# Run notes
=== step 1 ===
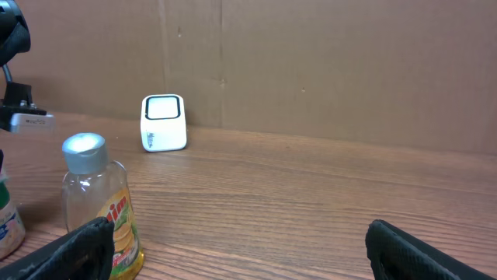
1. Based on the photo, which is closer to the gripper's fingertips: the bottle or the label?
The bottle
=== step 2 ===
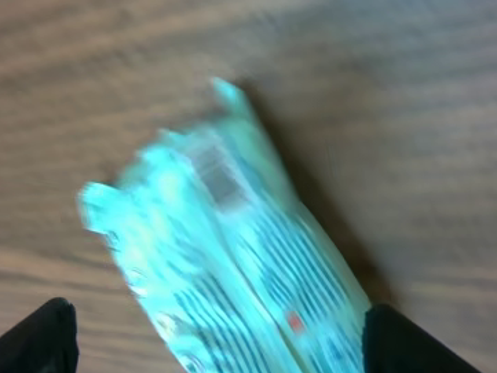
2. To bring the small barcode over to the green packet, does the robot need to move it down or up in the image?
Down
